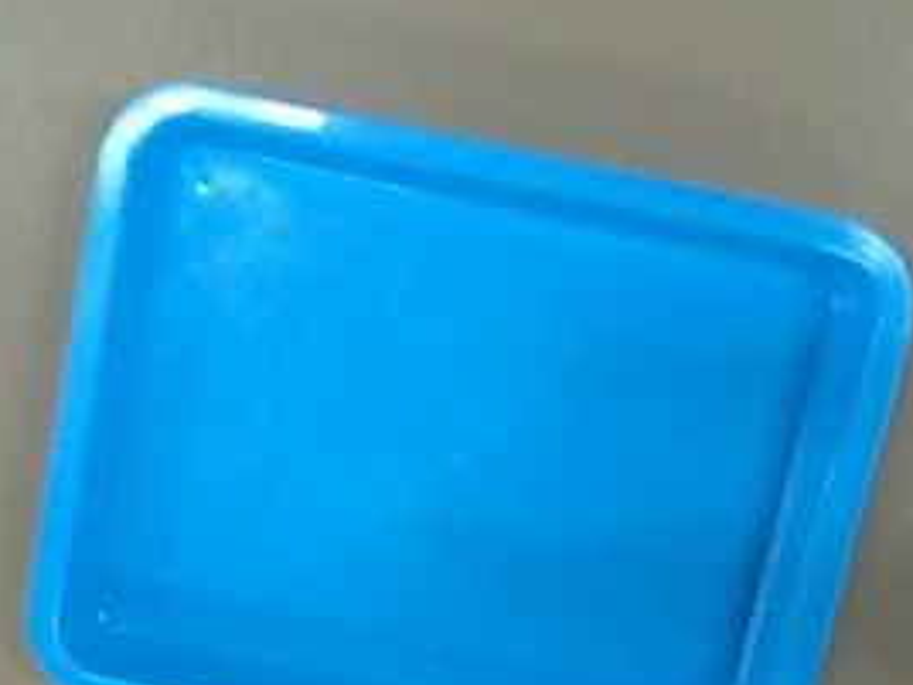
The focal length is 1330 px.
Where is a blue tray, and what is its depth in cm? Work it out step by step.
Location: (461, 465)
Edge pixels: (65, 377), (852, 540)
Size in the image = sqrt((852 - 65)**2 + (540 - 377)**2) = 804 px
Real size ~ 33.3 cm
Distance = focal length * real size / size in the image = 1330 * 33.3 / 804 = 55.1 cm
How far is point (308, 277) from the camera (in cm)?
56.2
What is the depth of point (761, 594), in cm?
58.2
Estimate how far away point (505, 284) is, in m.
0.562
